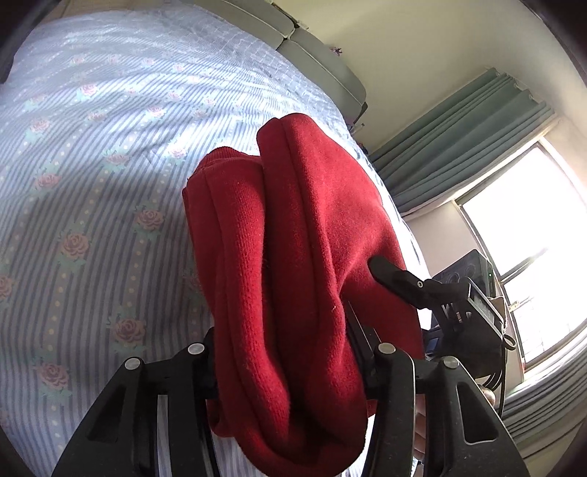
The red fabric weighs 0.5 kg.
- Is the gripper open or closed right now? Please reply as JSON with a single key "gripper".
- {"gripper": "closed"}
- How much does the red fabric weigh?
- The red fabric weighs 0.5 kg.
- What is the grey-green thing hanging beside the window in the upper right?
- A curtain
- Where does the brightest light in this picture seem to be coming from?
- The brightest light comes from the window on the right side of the picture.
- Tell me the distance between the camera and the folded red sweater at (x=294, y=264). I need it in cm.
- 8.1 centimetres or so.
